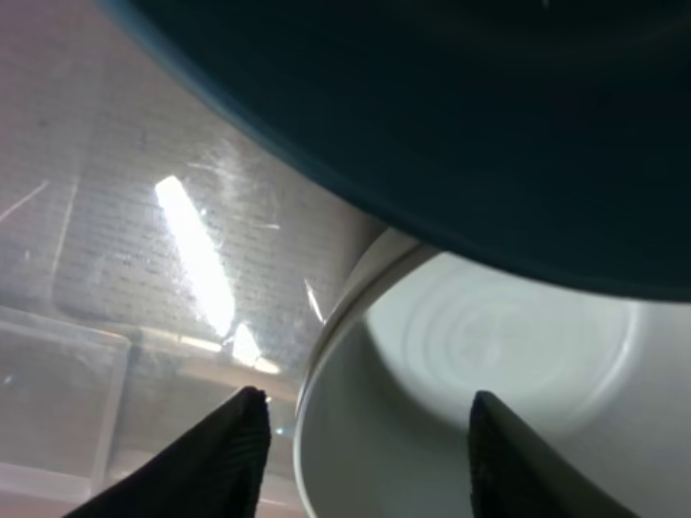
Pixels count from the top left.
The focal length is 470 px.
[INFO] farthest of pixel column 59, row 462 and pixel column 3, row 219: Pixel column 59, row 462.
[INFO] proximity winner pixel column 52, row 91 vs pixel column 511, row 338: Pixel column 52, row 91.
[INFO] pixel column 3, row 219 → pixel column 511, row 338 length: 0.166 metres.
